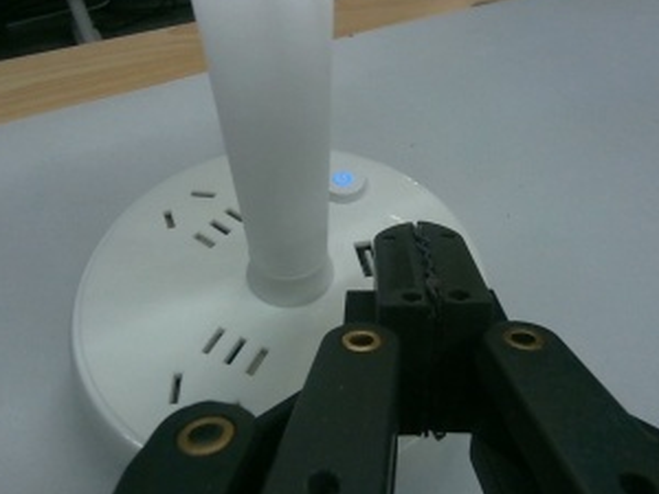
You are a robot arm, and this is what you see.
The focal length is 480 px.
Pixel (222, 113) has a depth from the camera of 9.1 cm.
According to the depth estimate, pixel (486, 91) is 25.3 cm from the camera.
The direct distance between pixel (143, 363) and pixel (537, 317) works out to 12.6 cm.
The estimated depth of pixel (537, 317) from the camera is 16.2 cm.
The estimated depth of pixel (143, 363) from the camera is 12.0 cm.
